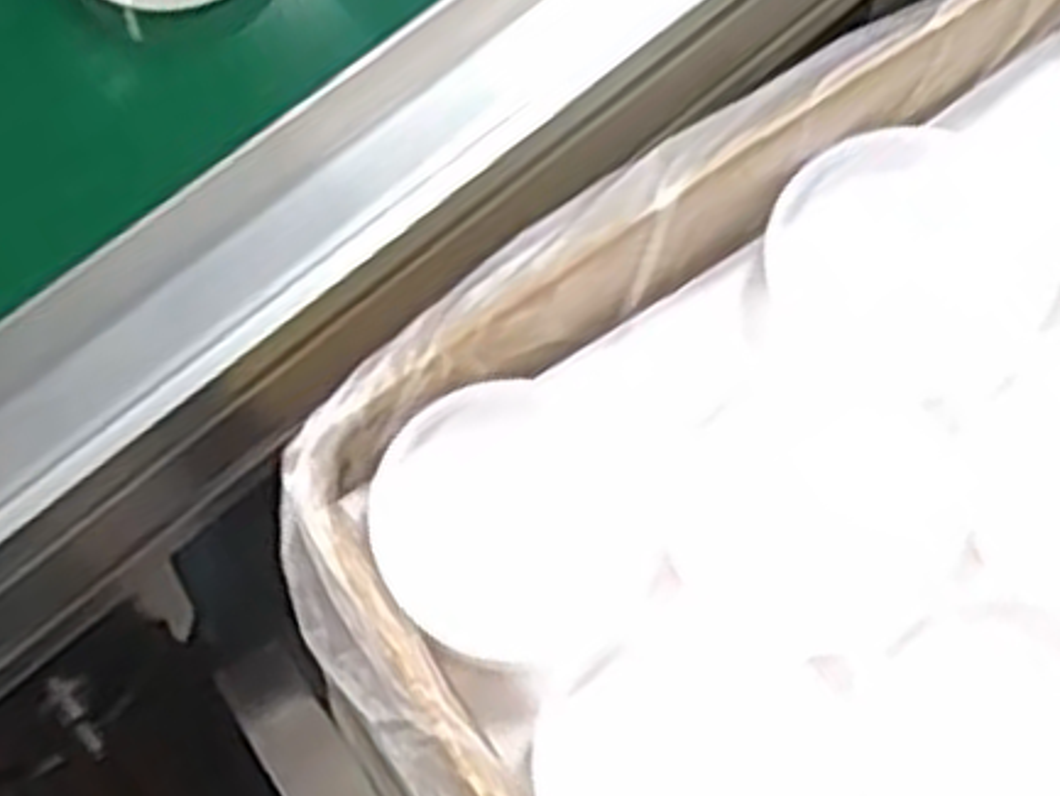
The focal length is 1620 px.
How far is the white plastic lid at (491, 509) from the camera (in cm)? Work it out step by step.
Opposite edges: (402, 428), (602, 630)
True size ≈ 7.8 cm
Apparent size = √((602 - 402)² + (630 - 428)²) = 284 px
Distance = focal length · true size / apparent size = 1620 · 7.8 / 284 = 44.5 cm
